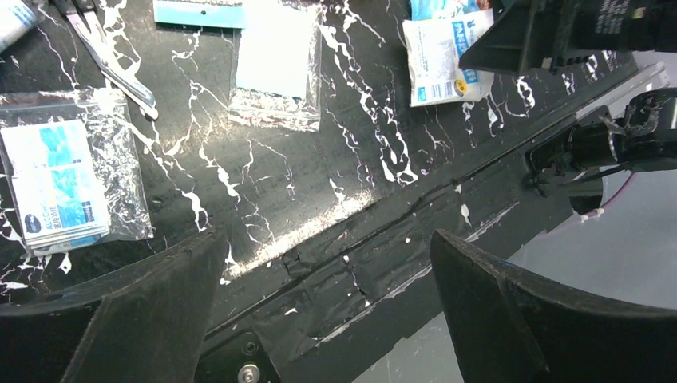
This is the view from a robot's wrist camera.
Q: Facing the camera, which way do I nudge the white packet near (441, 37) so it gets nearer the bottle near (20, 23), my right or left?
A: right
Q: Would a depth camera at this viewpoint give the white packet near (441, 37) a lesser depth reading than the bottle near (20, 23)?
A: no
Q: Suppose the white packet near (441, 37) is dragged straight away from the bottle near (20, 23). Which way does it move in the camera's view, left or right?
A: right
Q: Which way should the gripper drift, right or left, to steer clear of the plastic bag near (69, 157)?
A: right
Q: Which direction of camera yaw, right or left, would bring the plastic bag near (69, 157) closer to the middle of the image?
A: left
